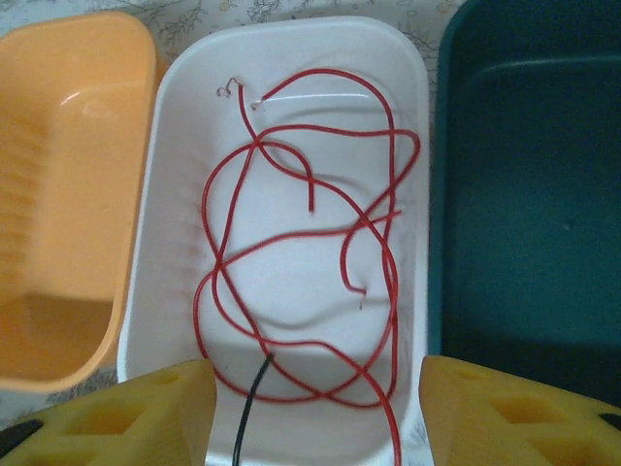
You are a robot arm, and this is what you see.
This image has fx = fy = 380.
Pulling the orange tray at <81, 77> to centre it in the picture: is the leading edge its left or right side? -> Right.
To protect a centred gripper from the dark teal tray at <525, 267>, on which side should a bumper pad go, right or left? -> Right.
